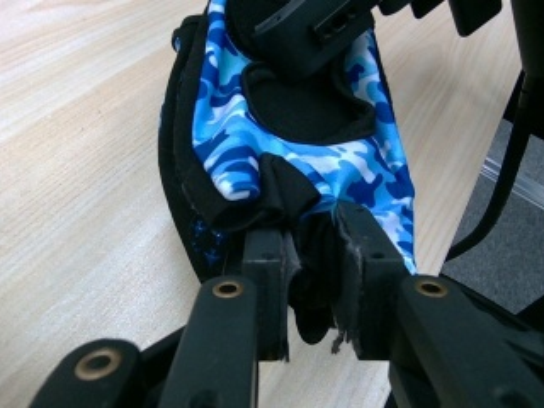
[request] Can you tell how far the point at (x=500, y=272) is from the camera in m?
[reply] Approximately 0.985m.
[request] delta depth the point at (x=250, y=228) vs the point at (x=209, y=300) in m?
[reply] Estimated 0.022m.
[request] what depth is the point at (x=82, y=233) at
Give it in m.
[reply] It's roughly 0.147m from the lens.
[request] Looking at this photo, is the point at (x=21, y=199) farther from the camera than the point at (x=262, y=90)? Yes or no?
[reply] yes
